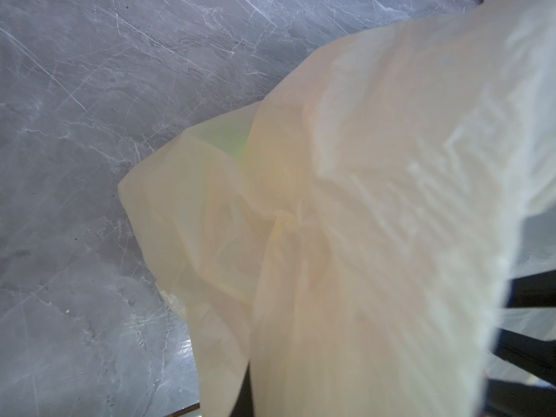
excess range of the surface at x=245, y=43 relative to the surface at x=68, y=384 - 7.1cm
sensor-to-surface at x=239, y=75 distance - 27.8cm
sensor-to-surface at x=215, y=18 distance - 27.7cm
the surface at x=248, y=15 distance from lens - 28.8cm
